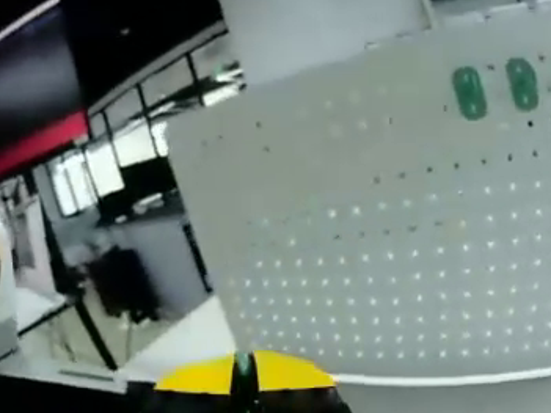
In this picture, how far from the camera is the spot at (41, 208)? Round it.
Answer: 2 ft
In this picture, how far from the camera is the spot at (91, 175)? Round it.
Answer: 16 ft
In this picture, how far from the camera is the spot at (68, 164)? Round it.
Answer: 16 ft
In this picture, how far from the camera is the spot at (484, 258)? Round it.
Answer: 1 ft
In this picture, how far from the camera is the spot at (102, 101)? Round it.
Answer: 15 ft
In this picture, how far from the camera is the spot at (153, 357)? Round it.
Answer: 2 ft
Say the depth of the spot at (267, 51). Round it.
Answer: 9 ft
